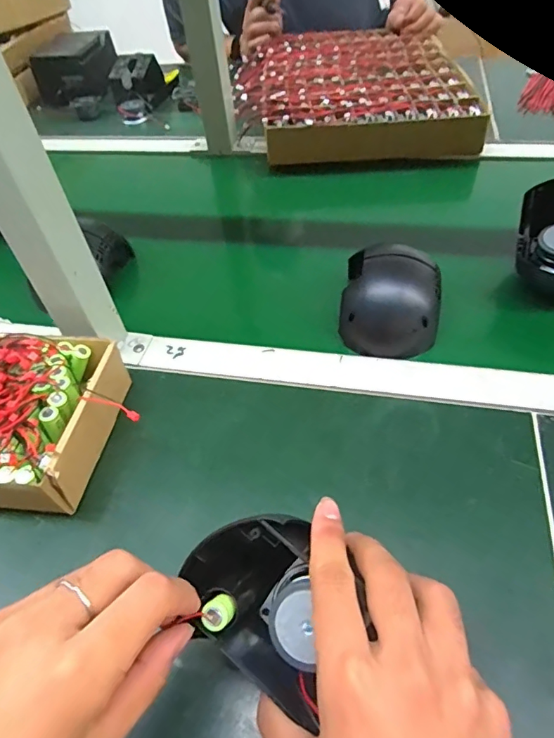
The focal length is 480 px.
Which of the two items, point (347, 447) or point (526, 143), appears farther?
point (526, 143)

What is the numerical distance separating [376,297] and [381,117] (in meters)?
0.368

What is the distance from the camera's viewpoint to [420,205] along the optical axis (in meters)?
0.740

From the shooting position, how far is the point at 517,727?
0.258 m

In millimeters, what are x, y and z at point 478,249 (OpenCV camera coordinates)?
(240, -142, 574)

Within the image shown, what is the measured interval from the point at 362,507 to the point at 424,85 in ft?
2.206

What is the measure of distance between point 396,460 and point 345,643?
19.0 centimetres

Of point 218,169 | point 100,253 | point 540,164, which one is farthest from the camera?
point 218,169

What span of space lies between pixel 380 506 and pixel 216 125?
62.0cm

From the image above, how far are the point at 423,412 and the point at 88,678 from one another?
1.002ft

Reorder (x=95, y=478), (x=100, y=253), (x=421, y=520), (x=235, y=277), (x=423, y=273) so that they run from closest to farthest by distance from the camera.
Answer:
(x=421, y=520)
(x=95, y=478)
(x=423, y=273)
(x=100, y=253)
(x=235, y=277)

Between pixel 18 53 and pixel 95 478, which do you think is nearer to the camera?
pixel 95 478

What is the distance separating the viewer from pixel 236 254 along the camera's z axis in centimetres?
84.7

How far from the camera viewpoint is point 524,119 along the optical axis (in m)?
0.755

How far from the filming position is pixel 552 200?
479 mm

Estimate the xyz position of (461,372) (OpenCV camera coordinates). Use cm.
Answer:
(16.2, 0.3, 42.2)

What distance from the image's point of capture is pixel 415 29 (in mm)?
885

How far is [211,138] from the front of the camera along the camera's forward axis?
74.3cm

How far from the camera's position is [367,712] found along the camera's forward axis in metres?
0.183

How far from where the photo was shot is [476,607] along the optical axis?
0.297 m

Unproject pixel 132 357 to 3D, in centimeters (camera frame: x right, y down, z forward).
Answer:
(-14.1, -1.1, 47.0)

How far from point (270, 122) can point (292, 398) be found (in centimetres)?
44.4
